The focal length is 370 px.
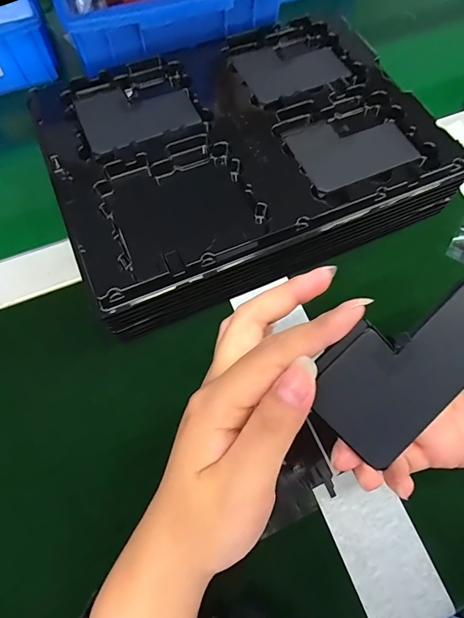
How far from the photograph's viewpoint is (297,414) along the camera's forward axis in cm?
14.5

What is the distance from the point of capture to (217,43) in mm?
319

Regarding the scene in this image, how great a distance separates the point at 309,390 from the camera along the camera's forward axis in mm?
146

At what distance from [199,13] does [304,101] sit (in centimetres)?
12.8

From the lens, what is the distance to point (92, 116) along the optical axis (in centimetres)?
30.0

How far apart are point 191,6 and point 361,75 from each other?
15.8cm

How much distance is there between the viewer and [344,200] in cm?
26.4

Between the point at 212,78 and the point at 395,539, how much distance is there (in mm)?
365

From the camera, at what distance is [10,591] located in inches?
13.04

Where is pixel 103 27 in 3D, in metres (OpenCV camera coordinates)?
(-0.107, -0.237, 0.310)

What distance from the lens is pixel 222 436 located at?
0.499 feet

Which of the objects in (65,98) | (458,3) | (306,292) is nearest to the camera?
(306,292)

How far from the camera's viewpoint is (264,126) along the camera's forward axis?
0.284 metres

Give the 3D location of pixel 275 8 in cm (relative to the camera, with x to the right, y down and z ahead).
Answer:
(4.2, -28.9, 35.0)

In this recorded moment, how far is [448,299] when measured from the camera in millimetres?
161

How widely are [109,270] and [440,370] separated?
19.4cm

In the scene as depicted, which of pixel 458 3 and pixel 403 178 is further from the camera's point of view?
pixel 458 3

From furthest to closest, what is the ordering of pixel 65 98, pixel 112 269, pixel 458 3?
pixel 458 3 > pixel 65 98 > pixel 112 269

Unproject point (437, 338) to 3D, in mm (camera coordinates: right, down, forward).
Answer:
(93, 13, 165)

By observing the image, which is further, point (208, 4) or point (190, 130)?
point (208, 4)

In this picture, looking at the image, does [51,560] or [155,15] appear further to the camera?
[51,560]

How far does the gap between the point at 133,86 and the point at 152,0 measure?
2.75 inches

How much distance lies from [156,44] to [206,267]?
0.239 meters
